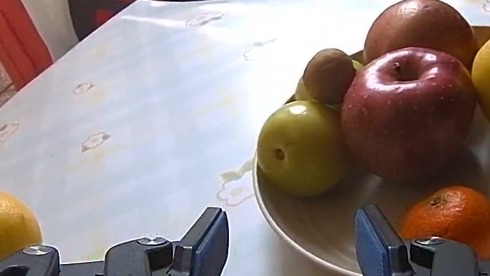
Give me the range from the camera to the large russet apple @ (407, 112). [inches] 8.6 in
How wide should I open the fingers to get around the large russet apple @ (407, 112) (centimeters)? 5.8 cm
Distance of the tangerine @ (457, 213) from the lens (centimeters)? 19.0 cm
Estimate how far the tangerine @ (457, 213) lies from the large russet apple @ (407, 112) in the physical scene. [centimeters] 4.9 cm
